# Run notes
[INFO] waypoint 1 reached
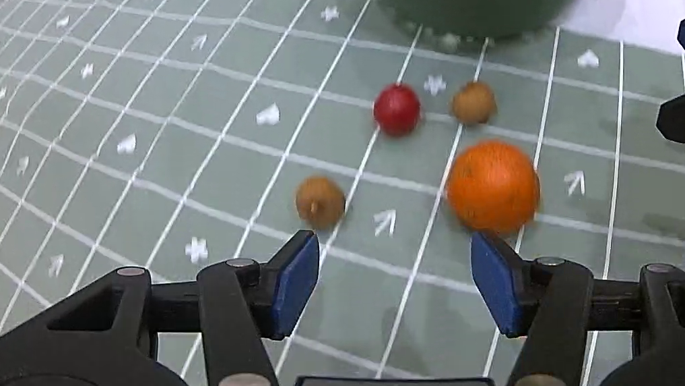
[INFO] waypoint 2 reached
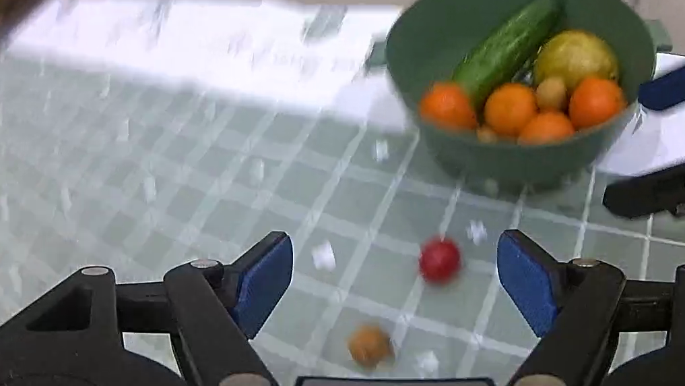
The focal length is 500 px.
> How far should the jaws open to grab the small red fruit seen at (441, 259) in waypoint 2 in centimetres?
2.7
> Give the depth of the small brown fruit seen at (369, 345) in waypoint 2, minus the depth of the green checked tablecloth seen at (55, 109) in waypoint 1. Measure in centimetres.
-7.1
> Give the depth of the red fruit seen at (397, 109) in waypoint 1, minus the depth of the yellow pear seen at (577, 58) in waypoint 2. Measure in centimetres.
-6.6
